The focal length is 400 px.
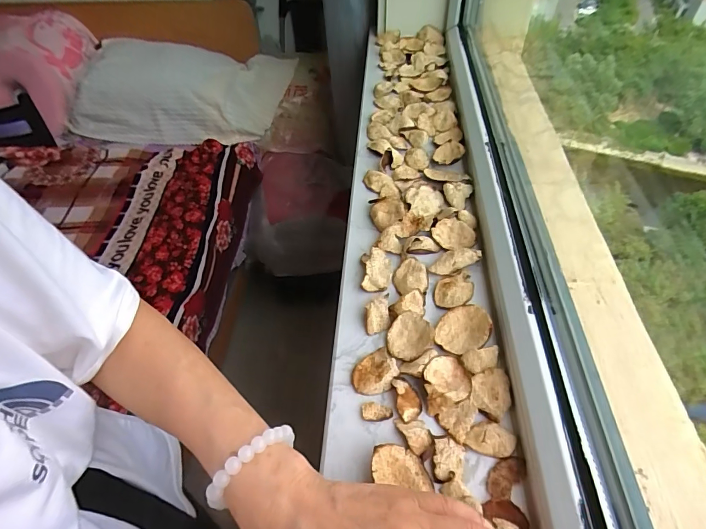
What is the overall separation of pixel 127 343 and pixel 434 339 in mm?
256

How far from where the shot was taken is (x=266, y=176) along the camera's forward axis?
1.232 m

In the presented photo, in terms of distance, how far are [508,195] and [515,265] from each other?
4.15 inches

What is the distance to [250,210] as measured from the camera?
123.4 cm

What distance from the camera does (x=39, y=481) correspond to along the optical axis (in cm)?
23.0

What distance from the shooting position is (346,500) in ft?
0.807

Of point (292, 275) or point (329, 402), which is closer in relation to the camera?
point (329, 402)

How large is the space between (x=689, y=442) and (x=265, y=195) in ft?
3.513

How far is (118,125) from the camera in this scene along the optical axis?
1264 mm

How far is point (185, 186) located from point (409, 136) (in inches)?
28.87

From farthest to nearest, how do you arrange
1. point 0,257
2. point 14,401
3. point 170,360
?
point 170,360, point 14,401, point 0,257

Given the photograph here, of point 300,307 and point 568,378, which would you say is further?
point 300,307

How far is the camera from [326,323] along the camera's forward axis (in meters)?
1.423

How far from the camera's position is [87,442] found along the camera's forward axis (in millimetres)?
306

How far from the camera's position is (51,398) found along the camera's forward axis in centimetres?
26.3

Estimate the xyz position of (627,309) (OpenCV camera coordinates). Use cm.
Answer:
(30.2, 5.0, 44.5)

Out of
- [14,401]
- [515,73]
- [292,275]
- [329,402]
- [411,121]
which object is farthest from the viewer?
[292,275]

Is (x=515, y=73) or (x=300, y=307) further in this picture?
(x=300, y=307)

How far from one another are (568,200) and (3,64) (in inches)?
67.66

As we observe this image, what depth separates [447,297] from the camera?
1.349 feet

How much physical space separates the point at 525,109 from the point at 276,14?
3.386ft

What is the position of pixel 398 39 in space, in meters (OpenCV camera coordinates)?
(0.094, -0.462, 0.830)

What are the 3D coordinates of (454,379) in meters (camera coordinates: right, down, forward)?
(0.089, 0.100, 0.353)
